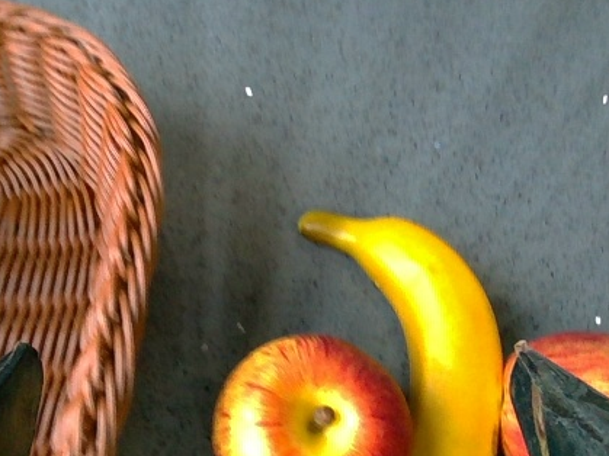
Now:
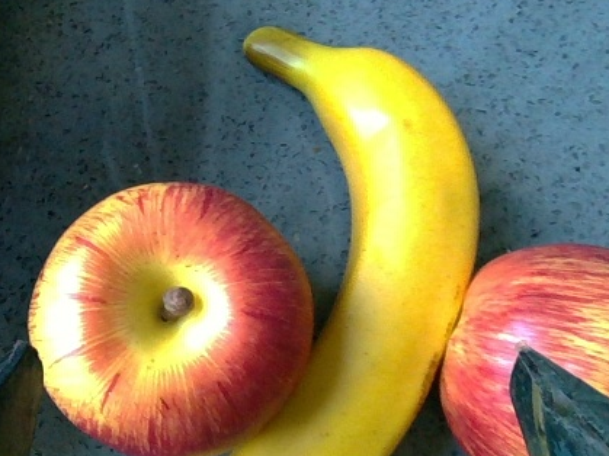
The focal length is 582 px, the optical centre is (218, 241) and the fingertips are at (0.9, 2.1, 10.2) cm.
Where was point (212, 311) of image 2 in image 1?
[348, 419]
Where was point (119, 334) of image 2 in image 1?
[295, 444]
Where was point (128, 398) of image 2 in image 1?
out of view
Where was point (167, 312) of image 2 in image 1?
[316, 426]
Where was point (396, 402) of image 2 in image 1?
out of view
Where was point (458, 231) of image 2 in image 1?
[486, 336]
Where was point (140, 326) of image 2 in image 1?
[303, 437]
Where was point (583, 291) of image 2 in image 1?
[579, 363]
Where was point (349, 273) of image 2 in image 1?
[417, 378]
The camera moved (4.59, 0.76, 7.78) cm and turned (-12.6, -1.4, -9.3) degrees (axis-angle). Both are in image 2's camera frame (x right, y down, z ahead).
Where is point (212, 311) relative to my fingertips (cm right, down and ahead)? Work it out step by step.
Match in image 1: (348, 419)
Lens distortion: small
Corrected for the turn = (348, 419) rotated by (12.6, 1.4, 9.3) degrees = (338, 306)
Parallax in x = 338 - 212 = 126 px
Pixels from centre = 338 - 218 = 120 px
Depth = (focal length * move right - pixels from centre * move ahead) / parallax = (582 * 4.59 - 120 * 7.78) / 126 = (2671.38 - 933.6) / 126 = 1737.78 / 126 = 13.8 cm
Right of the camera = (x - centre x) * depth / focal length = (212 - 218) * 13.8 / 582 = -0.1 cm
Down from the camera = (y - centre y) * depth / focal length = (311 - 241) * 13.8 / 582 = 1.7 cm
Offset = (right, down, depth) - fingertips = (-0.1, 1.7, 13.8) - (0.9, 2.1, 10.2) = (-1.0, -0.4, 3.6) cm
Between the fingers? no
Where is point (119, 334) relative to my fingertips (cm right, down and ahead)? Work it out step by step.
Match in image 1: (295, 444)
Lens distortion: small
Corrected for the turn = (295, 444) rotated by (12.6, 1.4, 9.3) degrees = (283, 320)
Parallax in x = 283 - 119 = 164 px
Pixels from centre = 283 - 218 = 65 px
Depth = (focal length * move right - pixels from centre * move ahead) / parallax = (582 * 4.59 - 65 * 7.78) / 164 = (2671.38 - 505.7) / 164 = 2165.68 / 164 = 13.2 cm
Right of the camera = (x - centre x) * depth / focal length = (119 - 218) * 13.2 / 582 = -2.2 cm
Down from the camera = (y - centre y) * depth / focal length = (334 - 241) * 13.2 / 582 = 2.1 cm
Offset = (right, down, depth) - fingertips = (-2.2, 2.1, 13.2) - (0.9, 2.1, 10.2) = (-3.1, 0.0, 3.0) cm
Between the fingers? no
